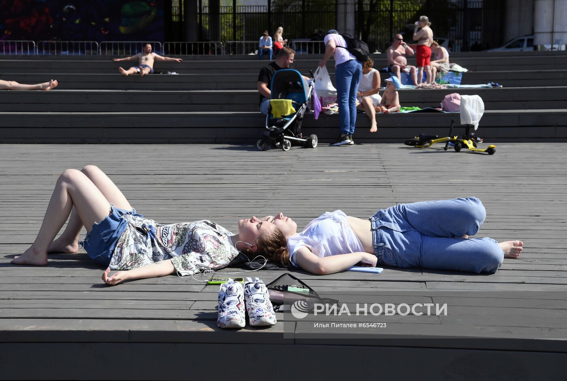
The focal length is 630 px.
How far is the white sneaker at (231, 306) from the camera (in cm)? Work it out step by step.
Edges: (231, 279), (231, 328)
Actual span parallel to the image plane ~ 23.7 cm
Span in the image = 328 - 279 = 49 px
Depth = focal length * actual span / span in the image = 630 * 23.7 / 49 = 304.7 cm
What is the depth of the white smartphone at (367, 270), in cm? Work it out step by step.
Edges: (348, 268), (382, 271)
Actual span parallel to the image plane ~ 21.6 cm
Span in the image = sqrt((382 - 348)**2 + (271 - 268)**2) = 34 px
Depth = focal length * actual span / span in the image = 630 * 21.6 / 34 = 400.2 cm
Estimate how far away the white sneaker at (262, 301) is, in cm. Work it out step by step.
Edges: (254, 278), (264, 326)
Actual span parallel to the image plane ~ 23.8 cm
Span in the image = sqrt((264 - 254)**2 + (326 - 278)**2) = 49 px
Depth = focal length * actual span / span in the image = 630 * 23.8 / 49 = 306.0 cm
